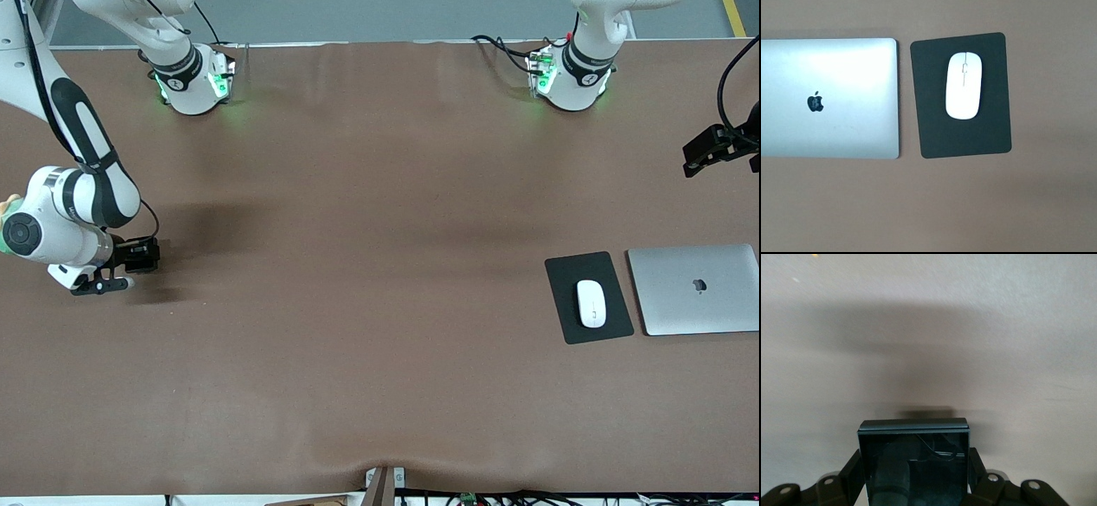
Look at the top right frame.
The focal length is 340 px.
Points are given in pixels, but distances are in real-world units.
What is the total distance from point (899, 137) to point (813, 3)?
0.904 ft

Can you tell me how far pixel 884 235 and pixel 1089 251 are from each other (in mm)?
394

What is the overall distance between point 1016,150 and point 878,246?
0.33 metres

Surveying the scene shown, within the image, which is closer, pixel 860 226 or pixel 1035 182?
pixel 1035 182

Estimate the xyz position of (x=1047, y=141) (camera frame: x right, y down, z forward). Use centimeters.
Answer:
(21.3, 2.8, 58.9)

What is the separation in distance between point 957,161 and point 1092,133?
0.25 m

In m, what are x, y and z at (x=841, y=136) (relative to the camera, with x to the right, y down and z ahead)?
(-0.160, 0.020, 0.622)

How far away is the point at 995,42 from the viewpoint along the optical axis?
57.8 centimetres

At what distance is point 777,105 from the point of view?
63.0 cm

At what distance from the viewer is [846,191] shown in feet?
2.11

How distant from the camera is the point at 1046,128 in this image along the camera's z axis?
0.59 metres

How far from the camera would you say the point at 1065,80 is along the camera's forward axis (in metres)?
0.57

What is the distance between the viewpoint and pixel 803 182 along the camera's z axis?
2.131 feet

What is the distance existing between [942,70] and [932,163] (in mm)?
168

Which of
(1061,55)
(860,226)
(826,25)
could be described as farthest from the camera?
(860,226)

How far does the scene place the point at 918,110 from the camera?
0.61 metres

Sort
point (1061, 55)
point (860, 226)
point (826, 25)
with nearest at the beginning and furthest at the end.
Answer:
point (1061, 55), point (826, 25), point (860, 226)

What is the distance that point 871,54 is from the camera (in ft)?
1.96

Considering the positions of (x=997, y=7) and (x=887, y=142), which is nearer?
(x=997, y=7)

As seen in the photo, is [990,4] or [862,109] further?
[862,109]

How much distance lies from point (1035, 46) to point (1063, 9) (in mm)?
72

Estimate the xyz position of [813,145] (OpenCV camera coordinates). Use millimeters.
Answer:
(-214, 36, 632)

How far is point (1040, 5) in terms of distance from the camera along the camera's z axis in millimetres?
564
